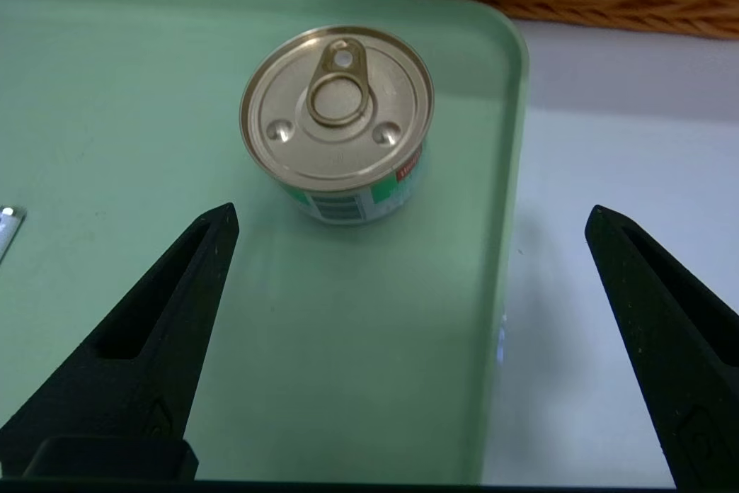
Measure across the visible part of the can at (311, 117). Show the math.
Real size ≈ 6.5 cm
Opposite edges: (241, 103), (423, 141)
Apparent size = √((423 − 241)² + (141 − 103)²) = 186 px
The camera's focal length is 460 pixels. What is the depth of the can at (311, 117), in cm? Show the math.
Distance = focal length × real size ÷ apparent size = 460 × 6.5 ÷ 186 = 16.1 cm
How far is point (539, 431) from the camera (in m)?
0.156
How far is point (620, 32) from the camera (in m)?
0.218
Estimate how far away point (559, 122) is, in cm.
20.5
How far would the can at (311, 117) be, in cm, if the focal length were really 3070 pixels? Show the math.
Distance = focal length × real size ÷ apparent size = 3070 × 6.5 ÷ 186 = 107.3 cm
